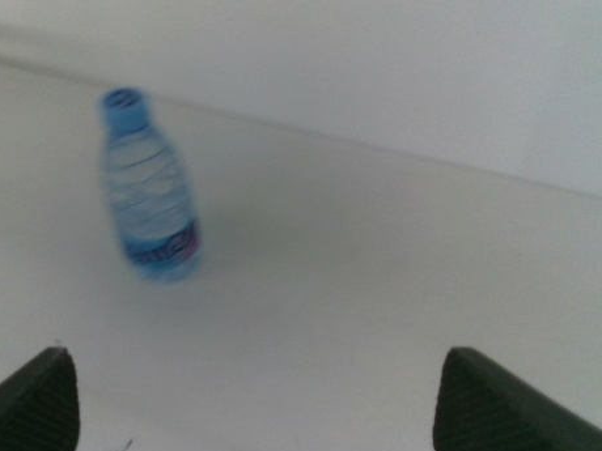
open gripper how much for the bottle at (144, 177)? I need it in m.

About 0.063 m, judging by the image.

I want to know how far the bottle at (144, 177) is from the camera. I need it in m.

0.410 m, roughly.

